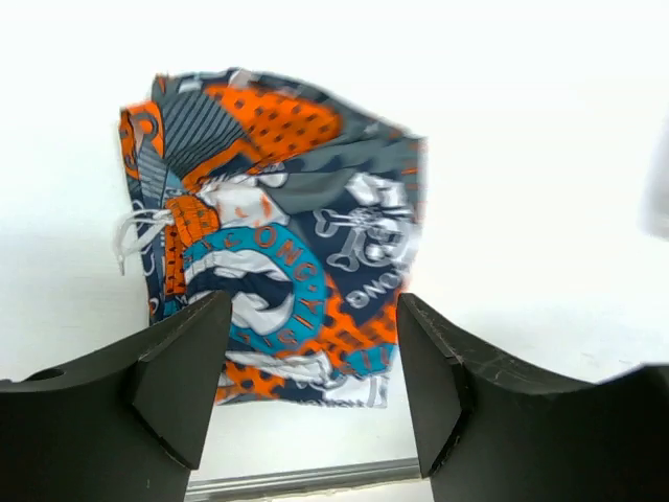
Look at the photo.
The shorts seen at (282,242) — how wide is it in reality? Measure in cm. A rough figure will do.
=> Around 25 centimeters across.
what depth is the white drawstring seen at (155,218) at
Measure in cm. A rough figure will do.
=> Around 34 centimeters.
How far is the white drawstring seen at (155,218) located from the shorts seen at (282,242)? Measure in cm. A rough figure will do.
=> Estimated: 11 centimeters.
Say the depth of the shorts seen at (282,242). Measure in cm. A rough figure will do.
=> 35 centimeters or so.
